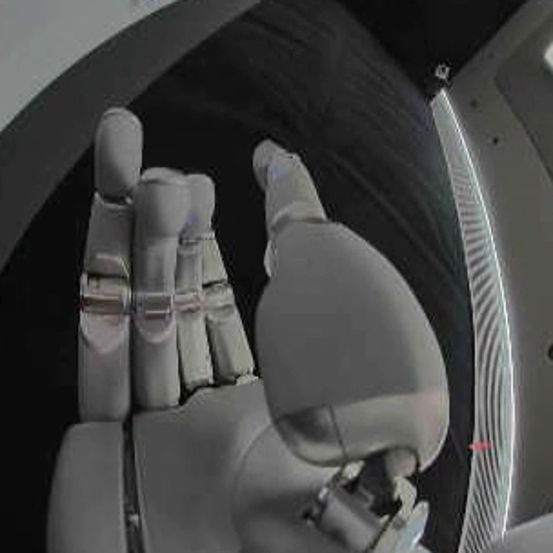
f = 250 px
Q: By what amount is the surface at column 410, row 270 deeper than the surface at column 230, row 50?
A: About 183 millimetres.
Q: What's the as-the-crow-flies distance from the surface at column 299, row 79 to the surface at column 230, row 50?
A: About 366 millimetres.
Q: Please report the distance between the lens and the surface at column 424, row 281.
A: About 1122 millimetres.
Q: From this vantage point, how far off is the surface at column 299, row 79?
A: About 1056 millimetres.
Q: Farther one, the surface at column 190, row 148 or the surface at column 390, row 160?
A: The surface at column 390, row 160.
